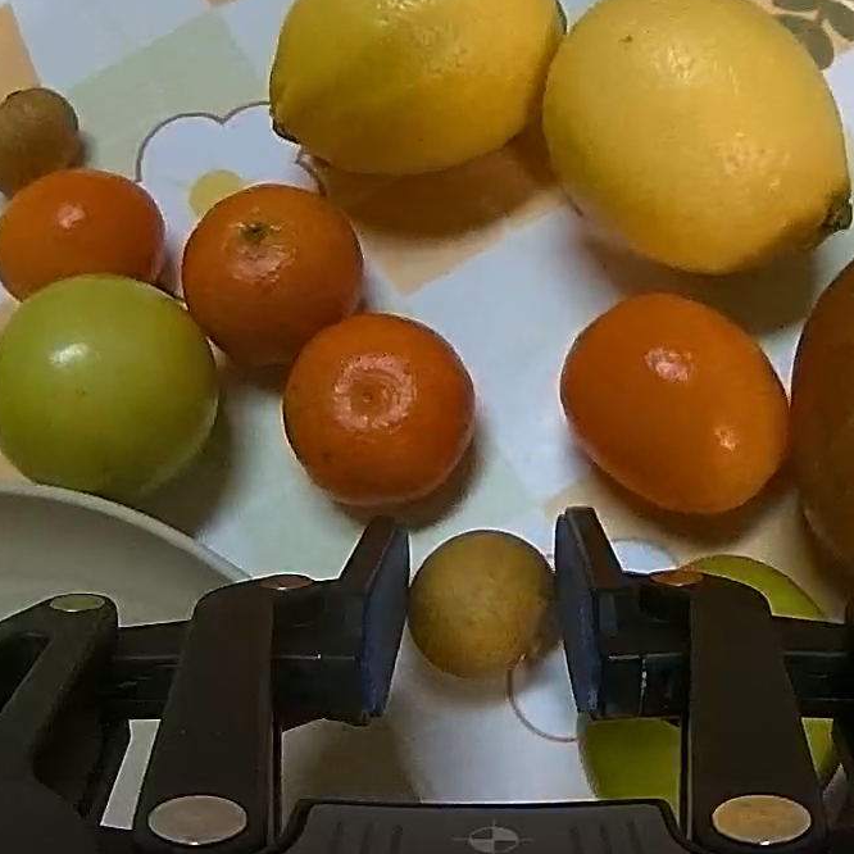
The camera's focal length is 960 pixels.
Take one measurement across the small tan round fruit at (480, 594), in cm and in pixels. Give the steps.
True size ≈ 2.3 cm
Opposite edges: (478, 680), (483, 530)
Size in the image = √((483 - 478)² + (680 - 530)²) = 150 px
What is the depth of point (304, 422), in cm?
17.9
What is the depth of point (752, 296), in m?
0.202
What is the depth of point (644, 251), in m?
0.188
